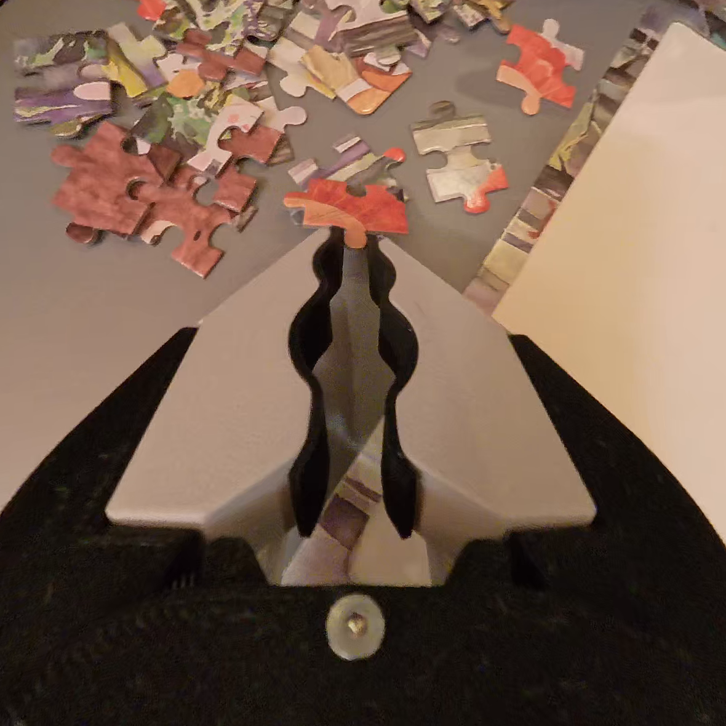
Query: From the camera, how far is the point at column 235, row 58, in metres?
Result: 0.167m.
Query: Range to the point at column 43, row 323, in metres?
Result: 0.155m.
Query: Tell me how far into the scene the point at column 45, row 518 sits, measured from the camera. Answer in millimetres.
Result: 68mm.
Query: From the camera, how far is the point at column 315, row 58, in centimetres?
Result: 17.5cm.
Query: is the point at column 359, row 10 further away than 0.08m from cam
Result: Yes.
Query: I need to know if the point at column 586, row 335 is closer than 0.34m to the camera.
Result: Yes.
